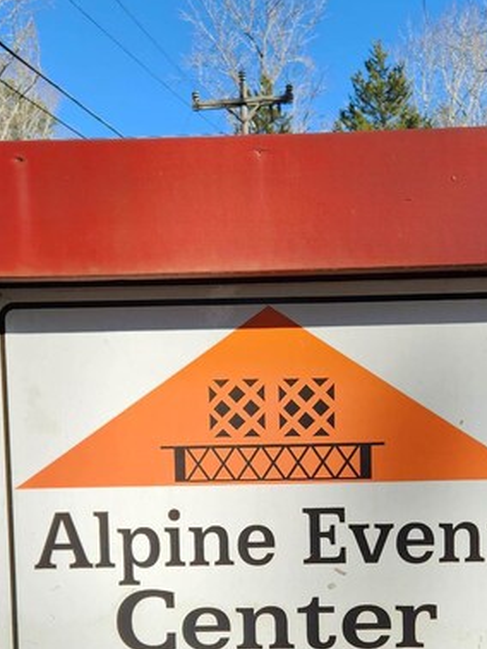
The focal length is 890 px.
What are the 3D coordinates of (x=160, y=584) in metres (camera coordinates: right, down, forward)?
(-0.16, 0.49, 1.65)

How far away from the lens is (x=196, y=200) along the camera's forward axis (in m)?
1.60

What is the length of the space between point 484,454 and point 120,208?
787mm

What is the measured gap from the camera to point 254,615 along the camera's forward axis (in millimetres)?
1631

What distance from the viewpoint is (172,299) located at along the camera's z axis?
1.70 m

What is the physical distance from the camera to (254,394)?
1680 mm

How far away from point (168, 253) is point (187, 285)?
11 centimetres

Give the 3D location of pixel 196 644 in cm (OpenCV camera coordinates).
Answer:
(-9, 61, 163)

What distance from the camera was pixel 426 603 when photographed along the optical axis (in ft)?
5.29

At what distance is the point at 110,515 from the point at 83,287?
428mm

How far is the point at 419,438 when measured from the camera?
165 cm

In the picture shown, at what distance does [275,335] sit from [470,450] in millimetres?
424

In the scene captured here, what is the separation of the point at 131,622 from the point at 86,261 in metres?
0.67

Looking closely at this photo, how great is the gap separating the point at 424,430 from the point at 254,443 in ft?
1.05

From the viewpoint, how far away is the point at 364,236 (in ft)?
5.15

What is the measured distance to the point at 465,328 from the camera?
1.65 m

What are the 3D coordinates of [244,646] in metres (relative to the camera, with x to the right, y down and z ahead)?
(0.00, 0.61, 1.62)

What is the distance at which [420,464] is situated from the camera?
5.40 feet
